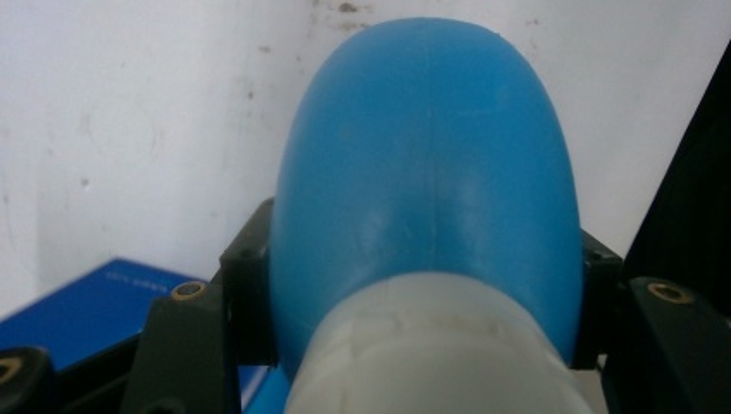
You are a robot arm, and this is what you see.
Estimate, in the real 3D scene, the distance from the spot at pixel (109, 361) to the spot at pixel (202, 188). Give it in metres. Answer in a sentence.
Between the spot at pixel (109, 361) and the spot at pixel (202, 188), the distance is 0.23 m.
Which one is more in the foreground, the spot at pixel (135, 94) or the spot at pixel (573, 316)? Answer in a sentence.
Between the spot at pixel (135, 94) and the spot at pixel (573, 316), the one that comes first in depth is the spot at pixel (573, 316).
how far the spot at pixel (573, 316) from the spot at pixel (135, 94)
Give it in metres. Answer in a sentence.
The distance of the spot at pixel (573, 316) from the spot at pixel (135, 94) is about 0.30 m.
